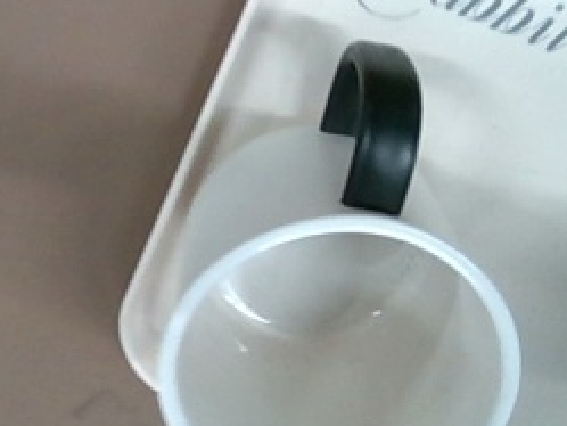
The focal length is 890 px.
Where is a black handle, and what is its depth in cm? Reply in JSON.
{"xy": [372, 108], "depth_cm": 22.3}
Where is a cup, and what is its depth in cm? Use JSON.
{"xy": [331, 324], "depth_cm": 32.0}
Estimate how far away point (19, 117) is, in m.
0.303
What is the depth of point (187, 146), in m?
0.295
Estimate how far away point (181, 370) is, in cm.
23.9
